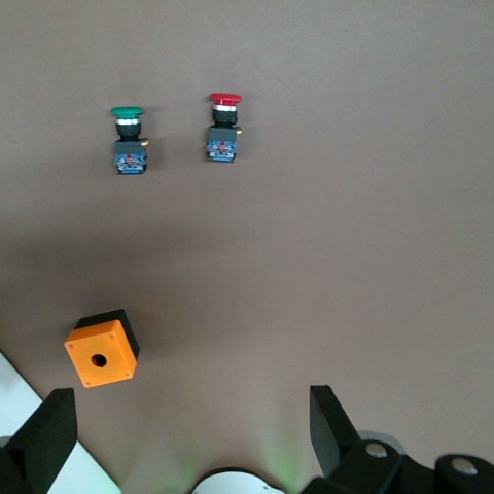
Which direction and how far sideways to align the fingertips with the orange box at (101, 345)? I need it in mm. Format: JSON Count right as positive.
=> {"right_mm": -145}
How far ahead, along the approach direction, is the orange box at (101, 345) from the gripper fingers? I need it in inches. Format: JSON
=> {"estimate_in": 14.2}
